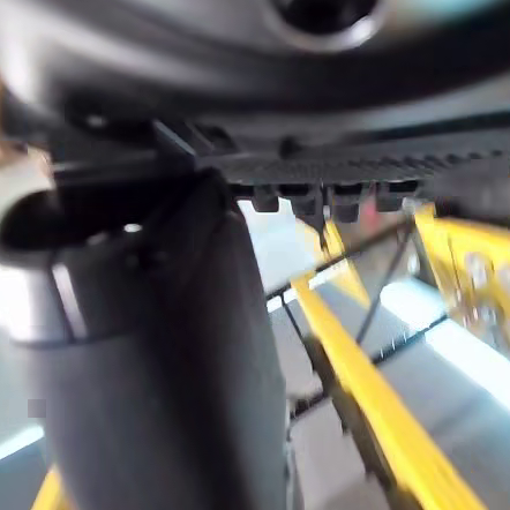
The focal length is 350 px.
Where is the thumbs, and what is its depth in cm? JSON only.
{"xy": [149, 360], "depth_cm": 5.0}
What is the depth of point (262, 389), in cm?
7.7
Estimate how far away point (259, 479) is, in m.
0.073
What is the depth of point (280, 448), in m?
0.086
